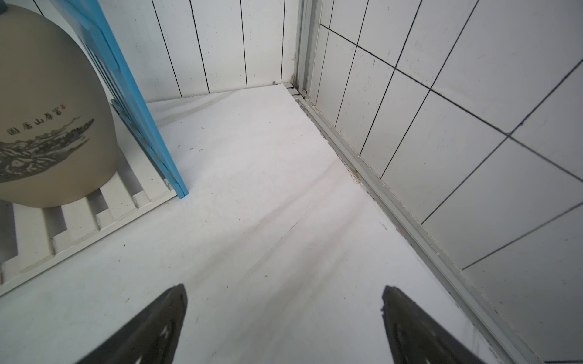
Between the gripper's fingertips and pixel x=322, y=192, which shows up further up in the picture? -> Pixel x=322, y=192
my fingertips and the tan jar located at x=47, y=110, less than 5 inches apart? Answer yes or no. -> No
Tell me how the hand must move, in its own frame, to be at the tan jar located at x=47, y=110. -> Left: 6.3 inches / up: 2.6 inches / forward: 3.1 inches
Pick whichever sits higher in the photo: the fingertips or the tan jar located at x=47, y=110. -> The tan jar located at x=47, y=110
